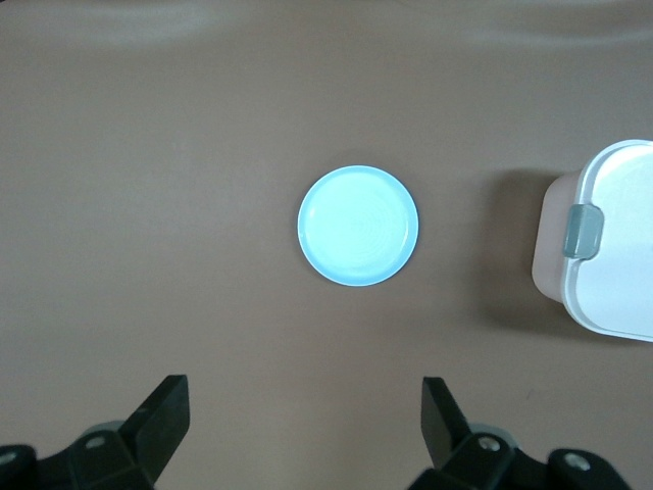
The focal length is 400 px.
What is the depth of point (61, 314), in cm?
64.5
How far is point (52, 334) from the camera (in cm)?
64.7
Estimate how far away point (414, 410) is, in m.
0.644
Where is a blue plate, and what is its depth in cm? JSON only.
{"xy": [357, 222], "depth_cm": 62.4}
